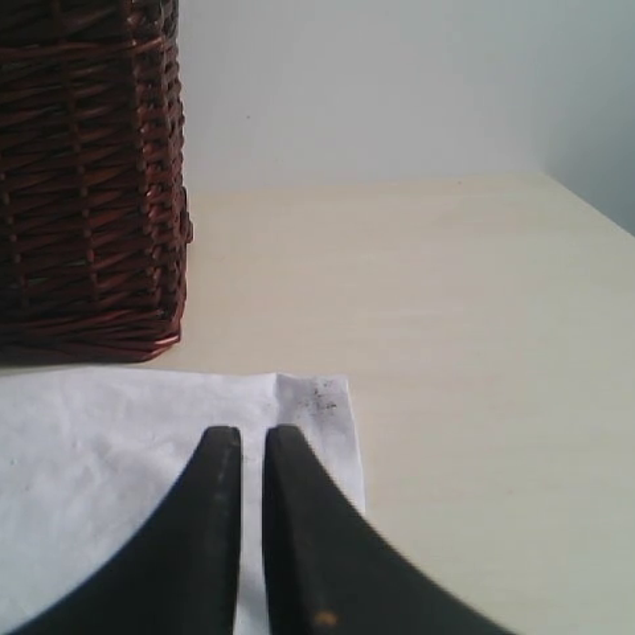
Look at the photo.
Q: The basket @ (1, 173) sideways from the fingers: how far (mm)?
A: 139 to the left
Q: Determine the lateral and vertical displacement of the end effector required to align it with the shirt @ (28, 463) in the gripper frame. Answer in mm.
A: 121 to the left and 148 down
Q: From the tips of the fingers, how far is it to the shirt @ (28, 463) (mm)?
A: 285
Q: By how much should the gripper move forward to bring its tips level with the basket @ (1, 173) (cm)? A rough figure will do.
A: 28
